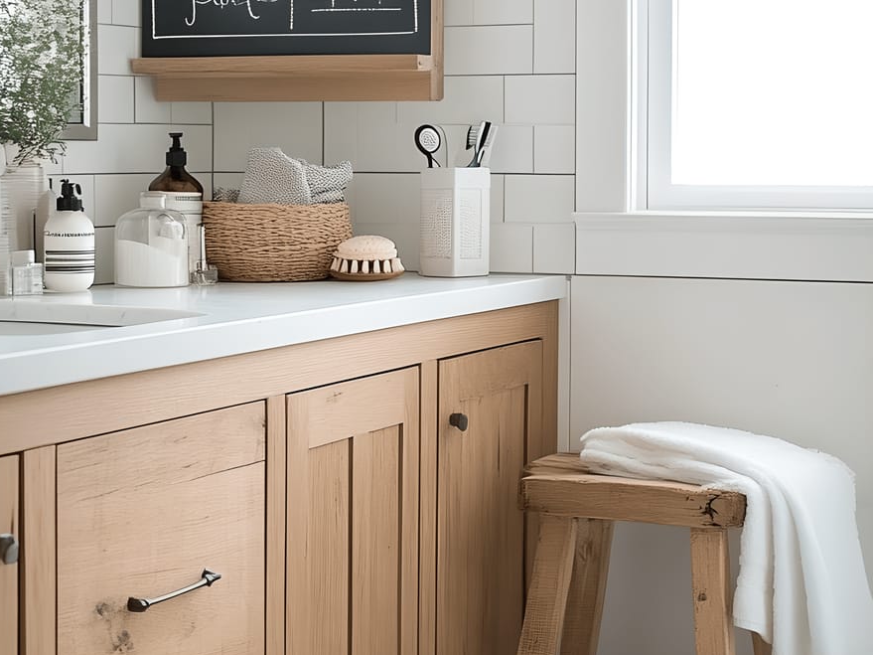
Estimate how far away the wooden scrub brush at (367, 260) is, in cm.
293.6
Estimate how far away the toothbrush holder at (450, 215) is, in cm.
300.8
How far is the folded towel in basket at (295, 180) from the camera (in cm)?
306.1
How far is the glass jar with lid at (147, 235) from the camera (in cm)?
277.0
